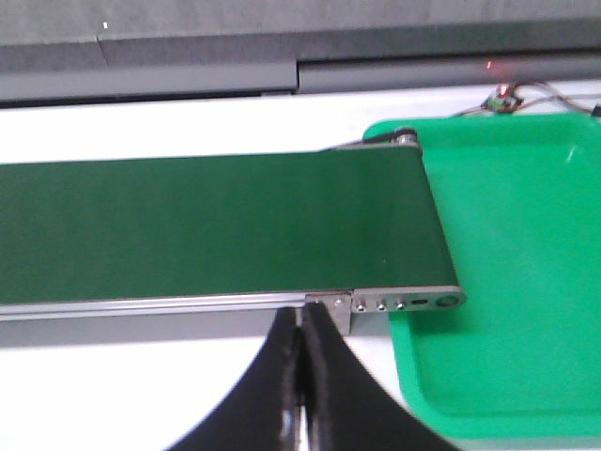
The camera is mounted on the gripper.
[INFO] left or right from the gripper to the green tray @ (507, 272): right
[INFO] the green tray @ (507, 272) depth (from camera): 41 cm
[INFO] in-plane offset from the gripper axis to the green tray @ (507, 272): right by 18 cm; down by 12 cm
